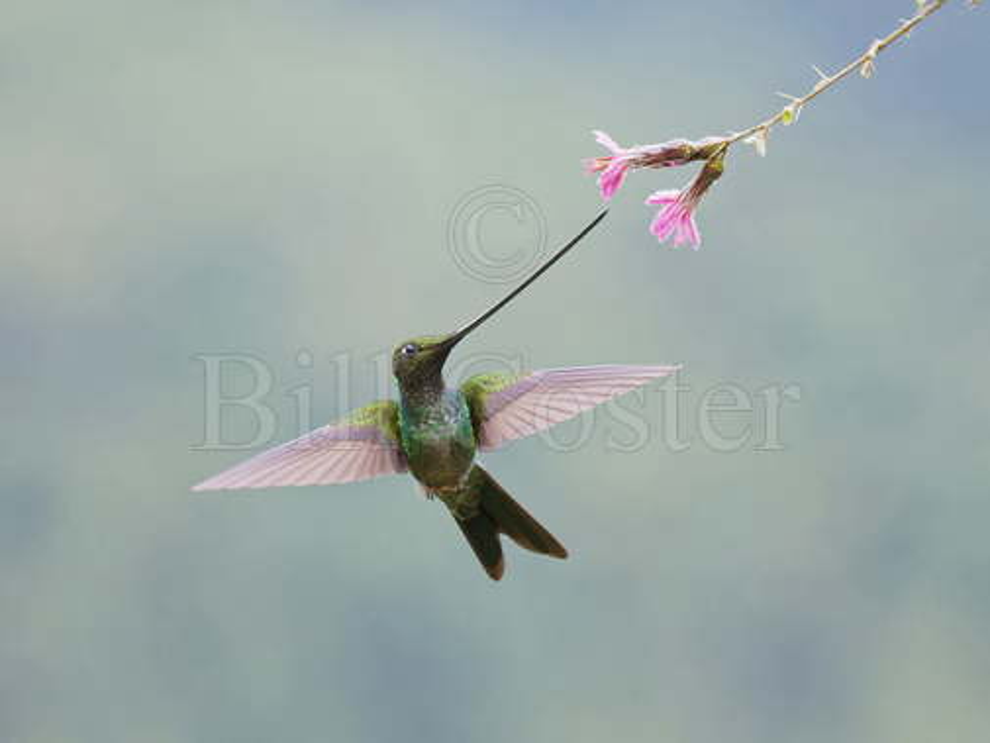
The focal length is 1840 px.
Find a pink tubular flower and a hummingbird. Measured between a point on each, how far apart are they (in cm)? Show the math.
Pink tubular flower: pixel (636, 159), depth ≈ 67.9 cm
Hummingbird: pixel (447, 434), depth ≈ 73.3 cm
Gap across the image ≈ 12.5 cm
Depth gap = 73.3 - 67.9 = 5.4 cm
Total distance = √(gap across the image² + depth gap²) = √(12.5² + 5.4²) = 13.6 cm
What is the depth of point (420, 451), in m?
0.735
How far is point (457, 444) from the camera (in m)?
0.736
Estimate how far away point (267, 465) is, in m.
0.679
